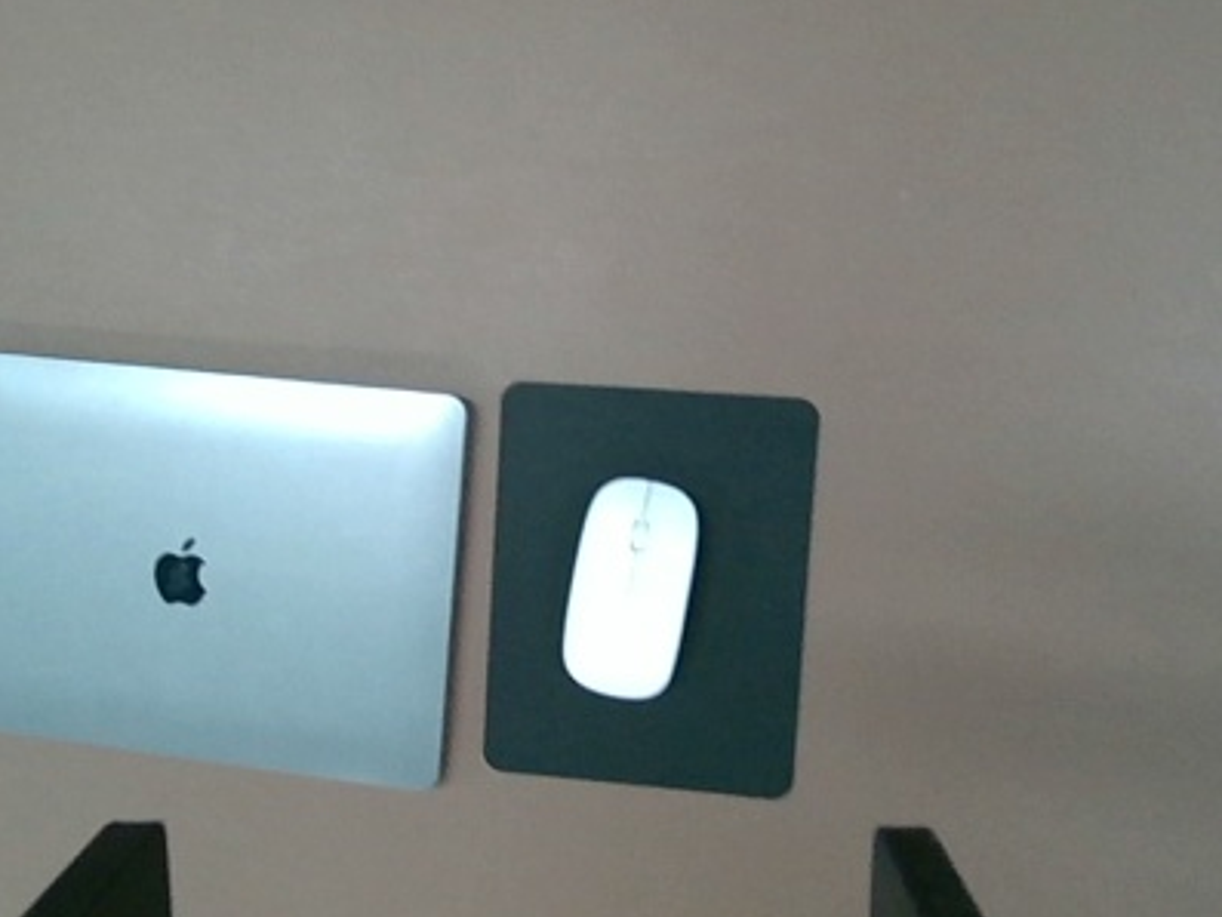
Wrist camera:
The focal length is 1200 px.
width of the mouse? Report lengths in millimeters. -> 59
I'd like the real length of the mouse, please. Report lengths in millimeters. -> 113
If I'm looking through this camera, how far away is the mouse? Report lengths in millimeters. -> 607
